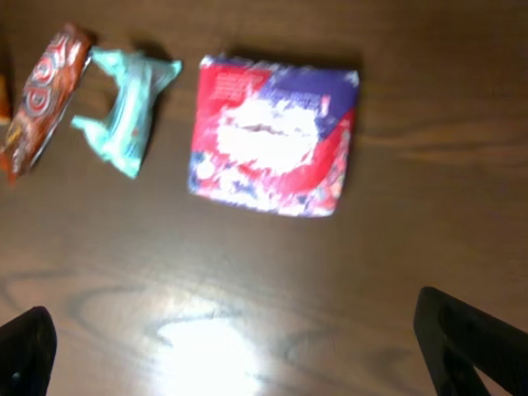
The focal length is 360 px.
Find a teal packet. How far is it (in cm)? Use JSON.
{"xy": [114, 133], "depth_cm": 32.8}
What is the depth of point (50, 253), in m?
0.401
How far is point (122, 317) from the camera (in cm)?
39.0
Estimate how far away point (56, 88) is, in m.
0.370
